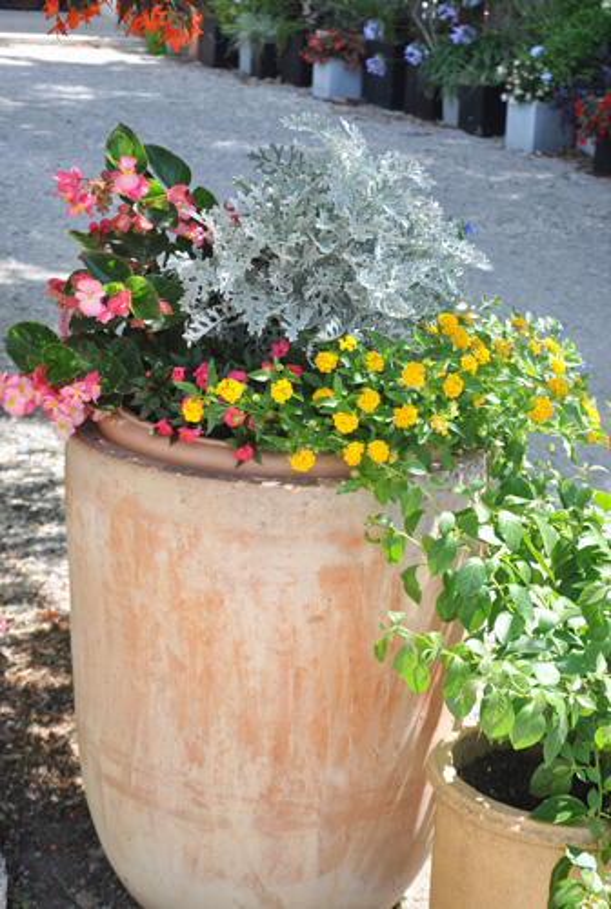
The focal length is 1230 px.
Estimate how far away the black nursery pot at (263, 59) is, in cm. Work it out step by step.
Opposite edges: (266, 43), (265, 78)
True size ≈ 35.0 cm
Apparent size = √((266 − 265)² + (78 − 43)²) = 35 px
Distance from the camera = focal length × true size / apparent size = 1230 × 35.0 / 35 = 1230.0 cm
